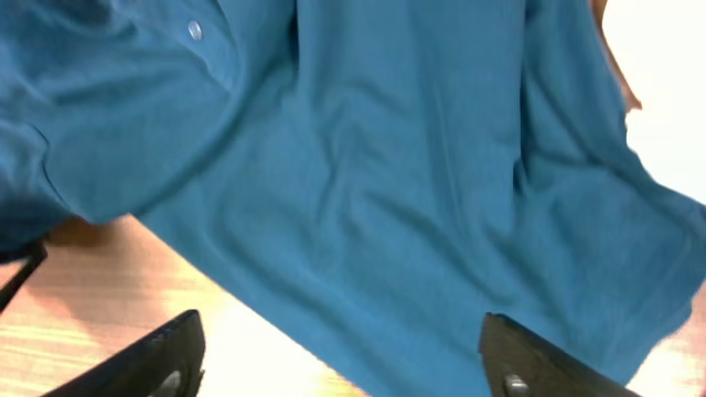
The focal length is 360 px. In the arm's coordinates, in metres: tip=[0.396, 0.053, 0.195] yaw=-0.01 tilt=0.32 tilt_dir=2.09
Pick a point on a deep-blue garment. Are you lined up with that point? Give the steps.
Deep-blue garment: pixel (364, 149)
Spot straight below the gripper: (392, 202)
Offset right in the image: about -0.023 m
Offset up in the image: about 0.043 m
Image right, in the arm's axes = (cos(yaw), sin(yaw)) = (cos(-0.01), sin(-0.01)) = (1.000, -0.010)
Image up, in the arm's axes = (-sin(yaw), cos(yaw)) = (0.010, 1.000)
Move = offset right * image right + offset up * image up = -0.023 * (1.000, -0.010) + 0.043 * (0.010, 1.000) = (-0.023, 0.043) m
New position = tip + move = (0.396, 0.053) + (-0.023, 0.043) = (0.373, 0.096) m
Length of the move = sqrt((-0.023)^2 + 0.043^2) = 0.049 m
Lined up (within 0.02 m)? 0.049 >= 0.02, so no
